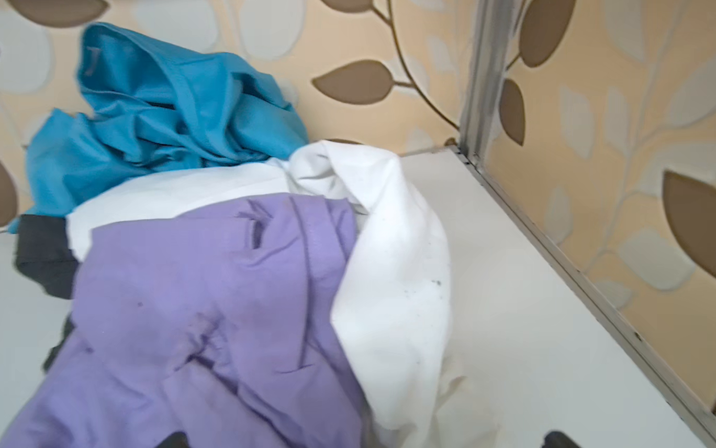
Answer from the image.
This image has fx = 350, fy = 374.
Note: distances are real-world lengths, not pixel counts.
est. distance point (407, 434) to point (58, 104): 0.481 m
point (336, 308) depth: 0.199 m
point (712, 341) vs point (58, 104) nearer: point (712, 341)
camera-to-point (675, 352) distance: 0.315 m
